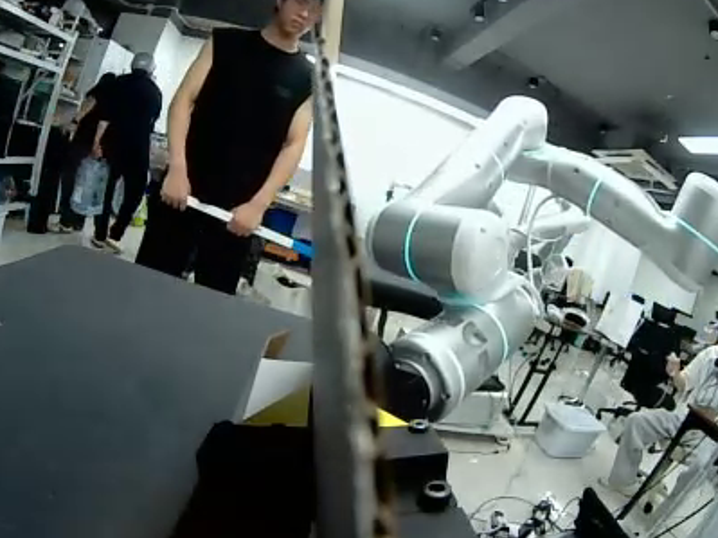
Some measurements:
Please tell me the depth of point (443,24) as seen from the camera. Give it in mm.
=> 3740 millimetres
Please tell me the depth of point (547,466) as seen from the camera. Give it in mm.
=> 1758 millimetres
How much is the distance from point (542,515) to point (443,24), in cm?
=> 466.2 centimetres
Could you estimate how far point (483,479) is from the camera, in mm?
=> 1557 millimetres
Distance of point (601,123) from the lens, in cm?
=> 455.5 centimetres
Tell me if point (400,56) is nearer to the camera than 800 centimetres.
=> Yep
